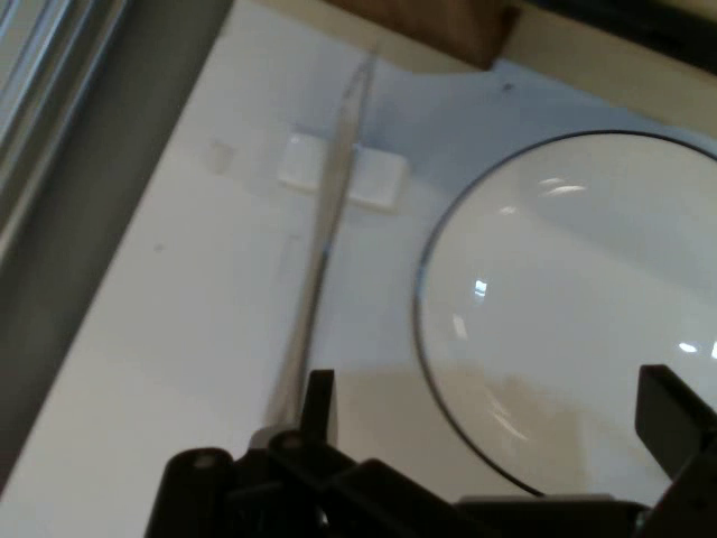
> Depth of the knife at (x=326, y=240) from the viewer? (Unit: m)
0.397 m
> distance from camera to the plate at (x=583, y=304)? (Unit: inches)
13.7 in
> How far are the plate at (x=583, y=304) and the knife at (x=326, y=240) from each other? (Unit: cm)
14.7 cm
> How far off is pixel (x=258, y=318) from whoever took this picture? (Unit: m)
0.402 m
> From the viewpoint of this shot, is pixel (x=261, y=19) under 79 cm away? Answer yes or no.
yes
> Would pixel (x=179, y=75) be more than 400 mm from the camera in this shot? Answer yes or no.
yes
